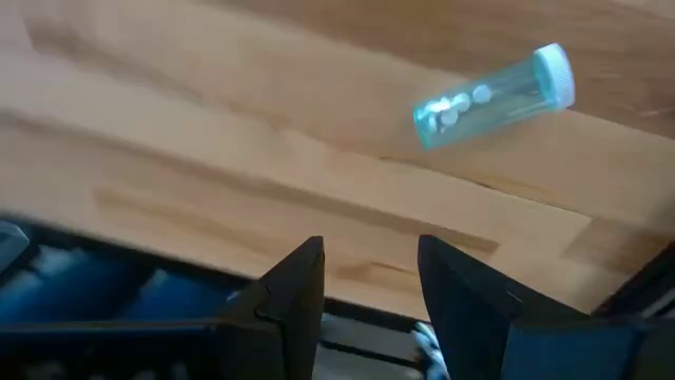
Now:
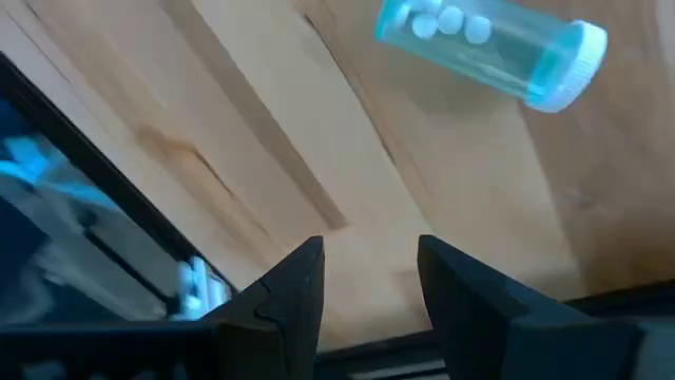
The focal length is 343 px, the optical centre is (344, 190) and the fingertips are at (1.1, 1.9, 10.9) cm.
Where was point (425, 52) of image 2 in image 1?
[466, 132]
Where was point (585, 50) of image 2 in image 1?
[553, 65]
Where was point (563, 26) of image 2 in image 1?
[532, 61]
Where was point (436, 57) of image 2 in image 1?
[476, 130]
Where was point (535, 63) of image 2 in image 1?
[540, 88]
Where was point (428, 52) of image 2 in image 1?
[468, 131]
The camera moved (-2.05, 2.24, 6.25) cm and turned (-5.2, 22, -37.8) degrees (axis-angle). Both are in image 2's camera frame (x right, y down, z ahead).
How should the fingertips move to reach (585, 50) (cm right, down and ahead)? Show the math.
Match in image 1: (553, 65)
Lens distortion: small
With the camera's turn undone = (553, 65) rotated by (5.2, -22, 37.8) degrees = (445, 150)
Shift in x = 445 − 585 = -140 px
Pixels from centre = 445 − 344 = 101 px
Depth = (focal length × move right − pixels from centre × move ahead) / shift = (343 × (-2.05) − 101 × 6.25) / (-140) = (-703.15 − 631.25) / (-140) = -1334.4 / (-140) = 9.5 cm
Right of the camera = (x − centre x) × depth / focal length = (585 − 344) × 9.5 / 343 = 6.7 cm
Down from the camera = (y − centre y) × depth / focal length = (50 − 190) × 9.5 / 343 = -3.9 cm
Offset = (right, down, depth) − fingertips = (6.7, -3.9, 9.5) − (1.1, 1.9, 10.9) = (5.6, -5.8, -1.4) cm
Between the fingers? no
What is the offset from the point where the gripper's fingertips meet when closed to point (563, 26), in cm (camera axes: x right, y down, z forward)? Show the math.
Match in image 1: (532, 61)
Lens distortion: small
With the camera's turn undone = (532, 61) rotated by (5.2, -22, 37.8) degrees = (436, 136)
Shift in x = 436 − 563 = -127 px
Pixels from centre = 436 − 344 = 92 px
Depth = (focal length × move right − pixels from centre × move ahead) / shift = (343 × (-2.05) − 92 × 6.25) / (-127) = (-703.15 − 575) / (-127) = -1278.15 / (-127) = 10.1 cm
Right of the camera = (x − centre x) × depth / focal length = (563 − 344) × 10.1 / 343 = 6.4 cm
Down from the camera = (y − centre y) × depth / focal length = (26 − 190) × 10.1 / 343 = -4.8 cm
Offset = (right, down, depth) − fingertips = (6.4, -4.8, 10.1) − (1.1, 1.9, 10.9) = (5.3, -6.7, -0.8) cm
Between the fingers? no
